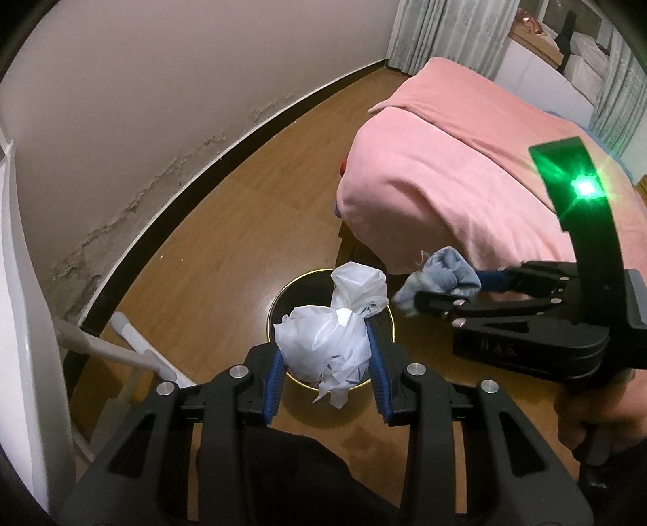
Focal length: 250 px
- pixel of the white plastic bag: (x=324, y=344)
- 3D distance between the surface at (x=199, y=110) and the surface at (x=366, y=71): 180.8 centimeters
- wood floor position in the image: (x=227, y=243)
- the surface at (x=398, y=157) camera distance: 36.4 centimeters
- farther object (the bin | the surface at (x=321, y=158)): The surface at (x=321, y=158)
